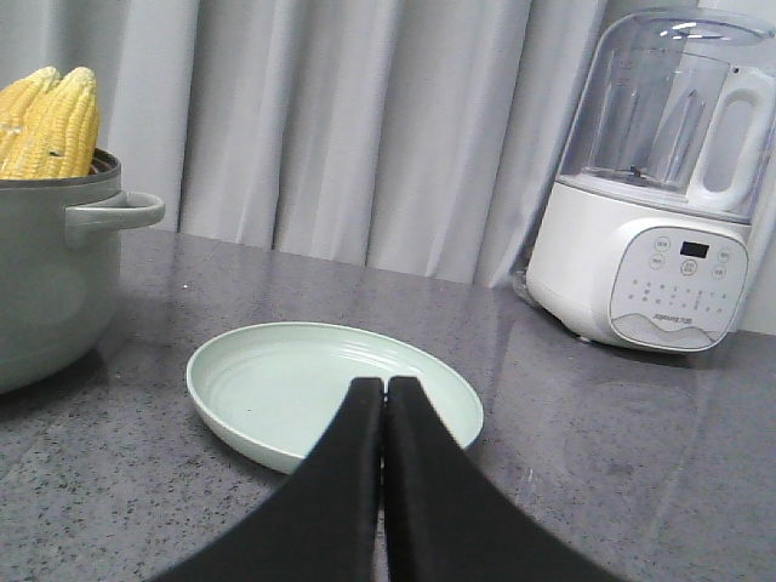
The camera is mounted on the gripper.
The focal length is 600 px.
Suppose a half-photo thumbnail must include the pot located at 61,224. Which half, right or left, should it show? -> Left
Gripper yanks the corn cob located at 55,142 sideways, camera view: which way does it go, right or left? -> Right
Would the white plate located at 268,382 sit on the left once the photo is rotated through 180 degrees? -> No
